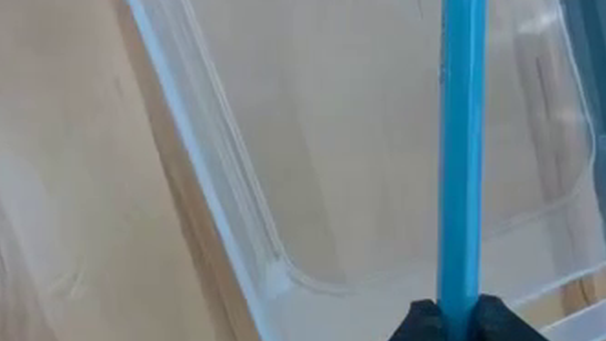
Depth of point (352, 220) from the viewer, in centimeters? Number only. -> 18.8
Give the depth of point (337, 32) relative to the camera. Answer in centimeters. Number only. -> 18.7
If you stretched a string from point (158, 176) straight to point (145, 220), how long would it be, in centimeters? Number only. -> 1.3
